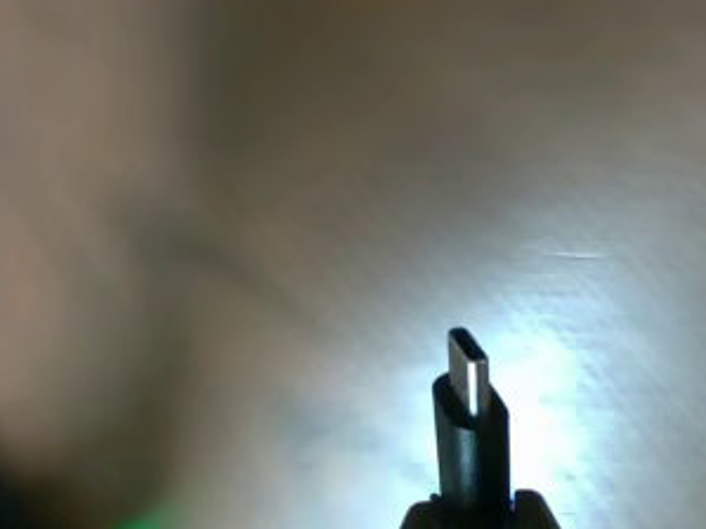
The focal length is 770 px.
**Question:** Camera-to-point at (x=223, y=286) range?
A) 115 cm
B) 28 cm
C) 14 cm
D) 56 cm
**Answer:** B) 28 cm

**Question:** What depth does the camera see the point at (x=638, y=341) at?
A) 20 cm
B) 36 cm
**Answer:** A) 20 cm

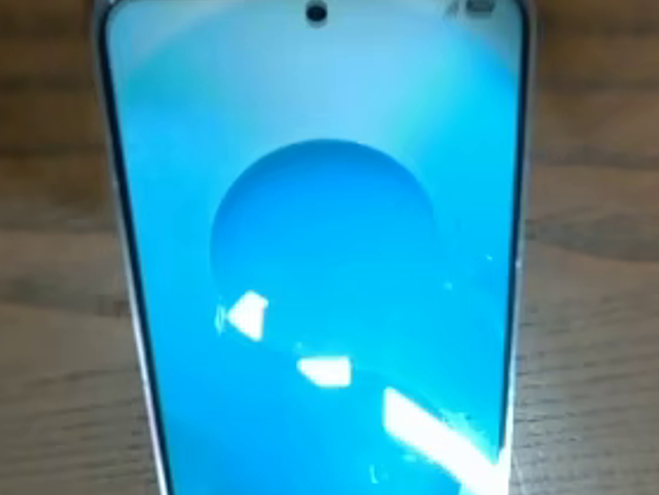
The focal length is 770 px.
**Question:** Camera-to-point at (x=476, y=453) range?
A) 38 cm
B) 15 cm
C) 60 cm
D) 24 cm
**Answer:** B) 15 cm

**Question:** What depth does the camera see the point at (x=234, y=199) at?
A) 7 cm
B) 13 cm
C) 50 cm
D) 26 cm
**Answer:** B) 13 cm

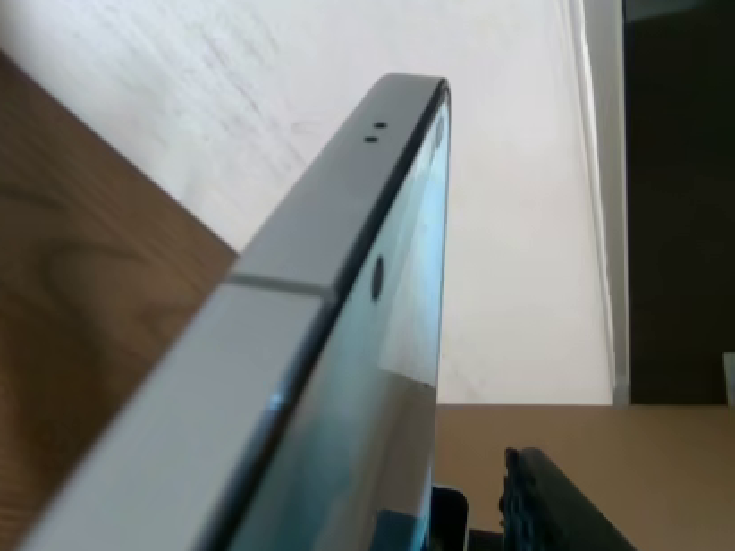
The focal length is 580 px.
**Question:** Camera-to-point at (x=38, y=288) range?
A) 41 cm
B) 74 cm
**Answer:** A) 41 cm

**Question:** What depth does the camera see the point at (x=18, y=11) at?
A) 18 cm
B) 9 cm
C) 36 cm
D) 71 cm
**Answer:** C) 36 cm

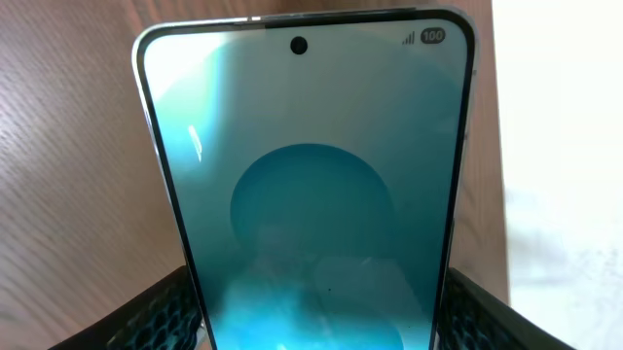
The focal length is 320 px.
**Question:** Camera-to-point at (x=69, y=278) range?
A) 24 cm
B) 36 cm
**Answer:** A) 24 cm

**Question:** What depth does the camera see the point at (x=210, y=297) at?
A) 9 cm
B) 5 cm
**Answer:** A) 9 cm

